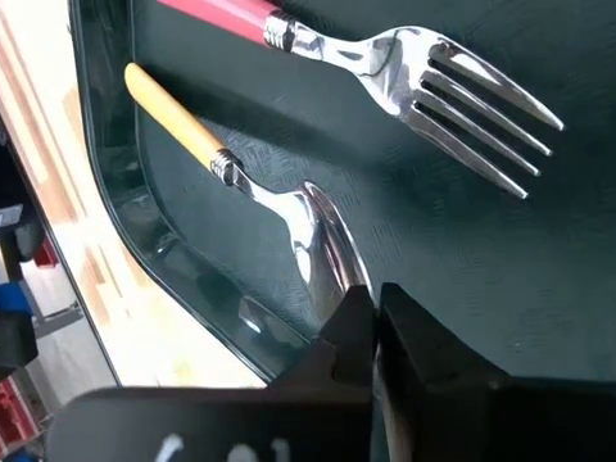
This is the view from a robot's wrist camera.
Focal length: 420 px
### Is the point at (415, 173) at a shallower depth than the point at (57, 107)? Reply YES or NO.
YES.

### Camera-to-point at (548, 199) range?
4.4 in.

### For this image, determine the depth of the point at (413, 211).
5.5 in.

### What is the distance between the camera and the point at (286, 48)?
5.5 in.

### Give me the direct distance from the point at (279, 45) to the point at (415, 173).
2.5 in.

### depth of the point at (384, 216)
5.9 in.

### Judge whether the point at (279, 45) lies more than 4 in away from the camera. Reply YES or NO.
YES.

